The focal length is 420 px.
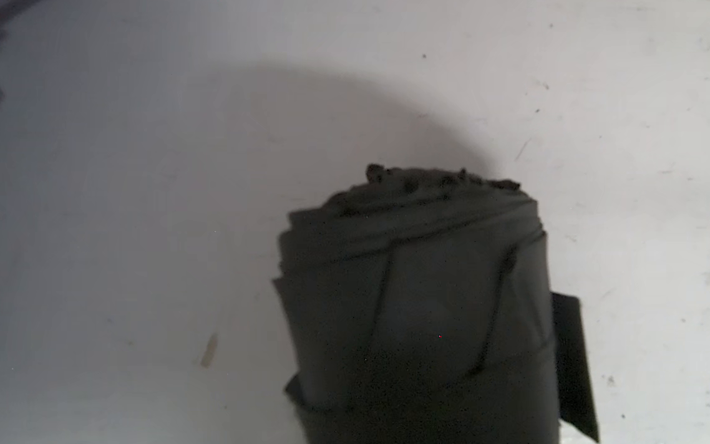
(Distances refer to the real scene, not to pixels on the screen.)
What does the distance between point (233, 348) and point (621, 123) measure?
0.372 ft

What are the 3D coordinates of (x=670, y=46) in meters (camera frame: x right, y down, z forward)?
(0.085, -0.045, 0.101)

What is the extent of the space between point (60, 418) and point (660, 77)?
169mm

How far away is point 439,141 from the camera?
0.10m

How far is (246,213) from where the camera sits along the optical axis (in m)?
0.11

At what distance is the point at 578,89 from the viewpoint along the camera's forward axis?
0.336 feet

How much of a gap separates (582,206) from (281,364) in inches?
3.40

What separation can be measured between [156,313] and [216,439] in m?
0.03

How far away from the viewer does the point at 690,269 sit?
10.1cm

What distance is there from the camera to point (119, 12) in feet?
0.36

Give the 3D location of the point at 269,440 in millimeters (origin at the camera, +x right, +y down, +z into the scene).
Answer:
(-20, 51, 110)

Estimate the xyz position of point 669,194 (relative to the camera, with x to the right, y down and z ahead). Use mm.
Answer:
(86, -7, 101)

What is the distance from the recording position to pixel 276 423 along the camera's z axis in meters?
0.11

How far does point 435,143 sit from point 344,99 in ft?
0.08

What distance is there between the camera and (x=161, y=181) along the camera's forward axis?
0.11 meters

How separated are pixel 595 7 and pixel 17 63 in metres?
0.14

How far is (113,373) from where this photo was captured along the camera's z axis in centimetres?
11.1

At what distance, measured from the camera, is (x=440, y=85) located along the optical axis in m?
0.10
